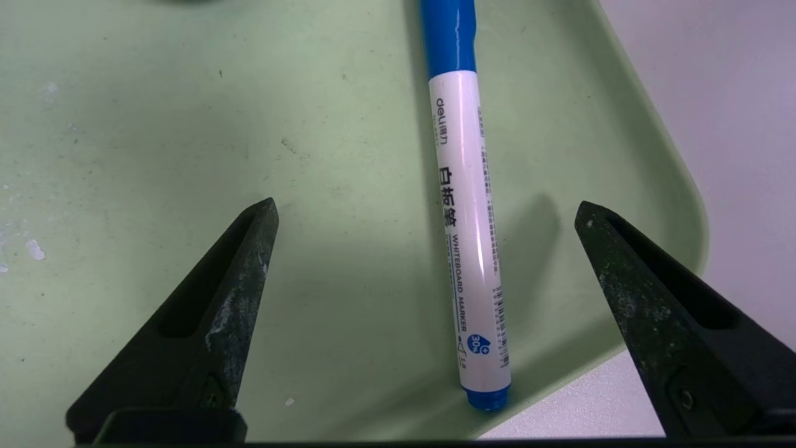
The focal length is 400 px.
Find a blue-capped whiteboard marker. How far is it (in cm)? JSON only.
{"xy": [471, 205], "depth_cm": 12.2}
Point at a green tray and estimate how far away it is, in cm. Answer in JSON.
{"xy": [155, 156], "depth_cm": 13.3}
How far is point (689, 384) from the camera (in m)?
0.07
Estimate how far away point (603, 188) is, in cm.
13.8
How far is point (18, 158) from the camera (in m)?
0.13
